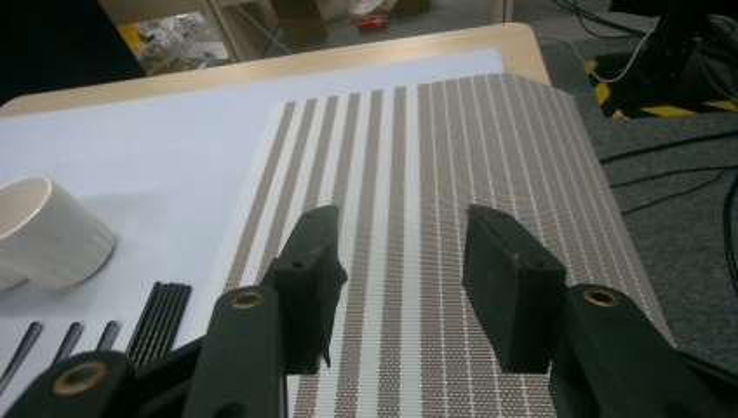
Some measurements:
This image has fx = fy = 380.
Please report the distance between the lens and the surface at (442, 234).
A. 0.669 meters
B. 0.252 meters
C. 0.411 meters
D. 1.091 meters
B
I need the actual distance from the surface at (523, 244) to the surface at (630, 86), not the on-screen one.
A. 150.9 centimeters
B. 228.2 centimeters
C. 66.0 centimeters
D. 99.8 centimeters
A
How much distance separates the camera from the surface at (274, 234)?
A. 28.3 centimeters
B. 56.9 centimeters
A
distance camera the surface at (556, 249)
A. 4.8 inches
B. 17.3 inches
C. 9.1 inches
C
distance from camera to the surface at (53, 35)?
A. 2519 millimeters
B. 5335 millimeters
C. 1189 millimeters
C
